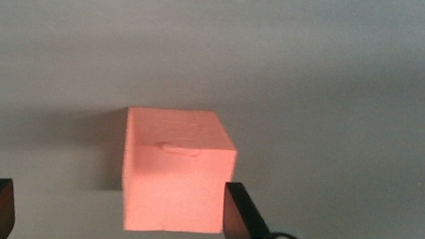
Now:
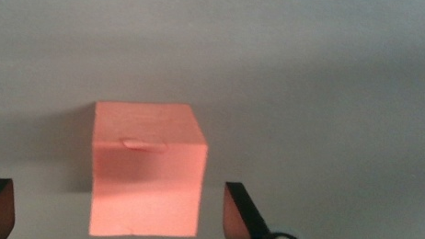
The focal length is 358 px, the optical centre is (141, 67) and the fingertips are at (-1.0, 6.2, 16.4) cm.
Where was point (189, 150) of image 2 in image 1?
[219, 155]
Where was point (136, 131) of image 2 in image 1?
[170, 136]
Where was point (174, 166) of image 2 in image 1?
[205, 169]
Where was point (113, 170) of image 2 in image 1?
[149, 172]
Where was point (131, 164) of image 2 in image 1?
[166, 166]
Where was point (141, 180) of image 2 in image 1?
[175, 182]
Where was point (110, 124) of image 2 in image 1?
[145, 129]
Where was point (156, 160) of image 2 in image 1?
[189, 163]
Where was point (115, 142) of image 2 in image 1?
[153, 146]
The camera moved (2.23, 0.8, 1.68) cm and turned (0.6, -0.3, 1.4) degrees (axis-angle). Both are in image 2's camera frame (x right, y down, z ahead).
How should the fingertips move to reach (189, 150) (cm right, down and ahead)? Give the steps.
Match in image 1: (219, 155)
Lens distortion: small
Without the rotation = (219, 155) rotated by (-0.6, 0.3, -1.4) degrees = (223, 157)
Parallax in x = 223 - 189 = 34 px
Pixels from centre = 223 - 141 = 82 px
Depth = (focal length · move right - pixels from centre · move ahead) / parallax = (358 · 2.23 - 82 · 1.68) / 34 = (798.34 - 137.76) / 34 = 660.58 / 34 = 19.4 cm
Right of the camera = (x - centre x) · depth / focal length = (189 - 141) · 19.4 / 358 = 2.6 cm
Down from the camera = (y - centre y) · depth / focal length = (150 - 67) · 19.4 / 358 = 4.5 cm
From the fingertips = (right, down, depth) - fingertips = (2.6, 4.5, 19.4) - (-1.0, 6.2, 16.4) = (3.6, -1.7, 3.0) cm
Between the fingers? no
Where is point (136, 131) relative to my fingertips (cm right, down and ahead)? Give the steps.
Match in image 1: (170, 136)
Lens distortion: small
Without the rotation = (170, 136) rotated by (-0.6, 0.3, -1.4) degrees = (174, 139)
Parallax in x = 174 - 136 = 38 px
Pixels from centre = 174 - 141 = 33 px
Depth = (focal length · move right - pixels from centre · move ahead) / parallax = (358 · 2.23 - 33 · 1.68) / 38 = (798.34 - 55.44) / 38 = 742.9 / 38 = 19.6 cm
Right of the camera = (x - centre x) · depth / focal length = (136 - 141) · 19.6 / 358 = -0.3 cm
Down from the camera = (y - centre y) · depth / focal length = (131 - 67) · 19.6 / 358 = 3.5 cm
From the fingertips = (right, down, depth) - fingertips = (-0.3, 3.5, 19.6) - (-1.0, 6.2, 16.4) = (0.7, -2.7, 3.2) cm
Between the fingers? no
